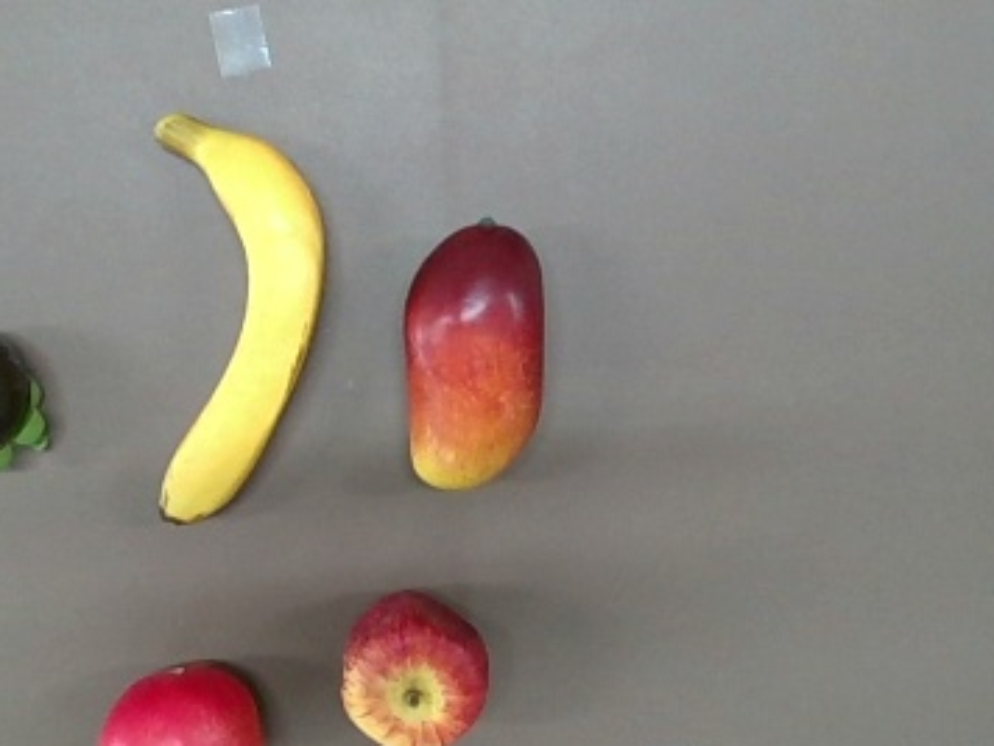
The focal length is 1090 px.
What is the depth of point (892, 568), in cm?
53.1
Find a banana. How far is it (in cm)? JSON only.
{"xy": [272, 210], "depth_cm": 48.4}
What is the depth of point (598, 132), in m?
0.50
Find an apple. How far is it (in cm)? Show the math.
Pixel: (417, 657)
Edges: (349, 632), (477, 717)
Apparent size = √((477 − 349)² + (717 − 632)²) = 154 px
True size ≈ 6.9 cm
Distance = focal length × true size / apparent size = 1090 × 6.9 / 154 = 48.8 cm
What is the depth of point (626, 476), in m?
0.53
